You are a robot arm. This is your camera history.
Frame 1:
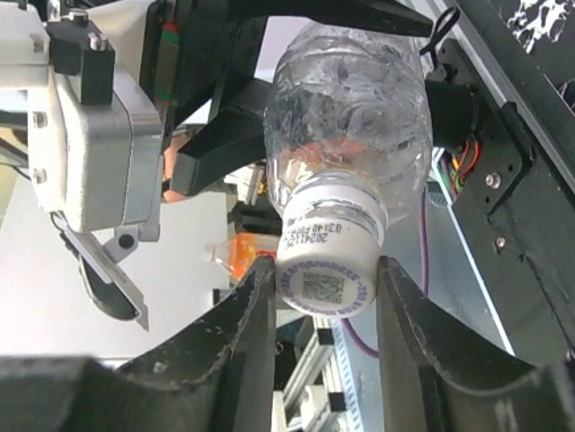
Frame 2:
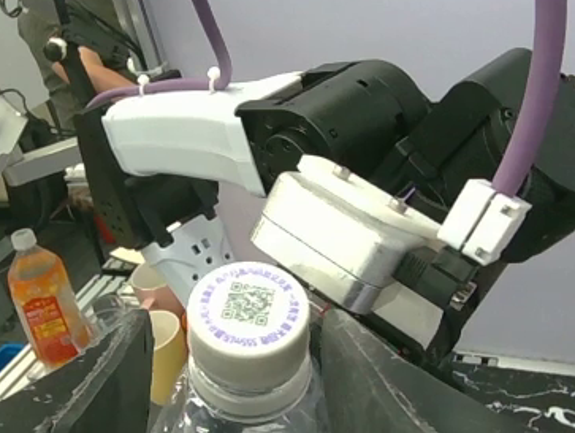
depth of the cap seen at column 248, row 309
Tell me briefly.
About 0.145 metres.

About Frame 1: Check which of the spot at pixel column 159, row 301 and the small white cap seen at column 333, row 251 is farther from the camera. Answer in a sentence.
It would be the spot at pixel column 159, row 301.

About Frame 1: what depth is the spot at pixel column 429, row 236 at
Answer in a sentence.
That's 0.563 metres.

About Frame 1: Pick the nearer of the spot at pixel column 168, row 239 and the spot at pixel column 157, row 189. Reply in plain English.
The spot at pixel column 157, row 189, by the look of it.

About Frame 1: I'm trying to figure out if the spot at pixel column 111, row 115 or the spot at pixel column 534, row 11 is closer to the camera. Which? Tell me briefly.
Should be the spot at pixel column 111, row 115.

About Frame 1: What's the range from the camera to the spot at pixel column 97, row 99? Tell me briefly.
Looks like 0.146 metres.

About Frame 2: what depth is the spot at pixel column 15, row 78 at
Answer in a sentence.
I'd say 2.527 metres.

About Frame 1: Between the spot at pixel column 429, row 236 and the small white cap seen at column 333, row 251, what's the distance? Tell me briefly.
About 0.454 metres apart.

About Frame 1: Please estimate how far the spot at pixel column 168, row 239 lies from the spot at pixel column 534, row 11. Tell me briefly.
Roughly 2.364 metres.

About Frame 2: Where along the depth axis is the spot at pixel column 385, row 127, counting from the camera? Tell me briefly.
About 0.295 metres.

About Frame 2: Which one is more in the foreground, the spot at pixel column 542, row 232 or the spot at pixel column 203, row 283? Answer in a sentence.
It looks like the spot at pixel column 203, row 283 is nearer.

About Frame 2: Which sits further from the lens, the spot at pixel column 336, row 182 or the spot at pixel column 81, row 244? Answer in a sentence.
The more distant is the spot at pixel column 81, row 244.

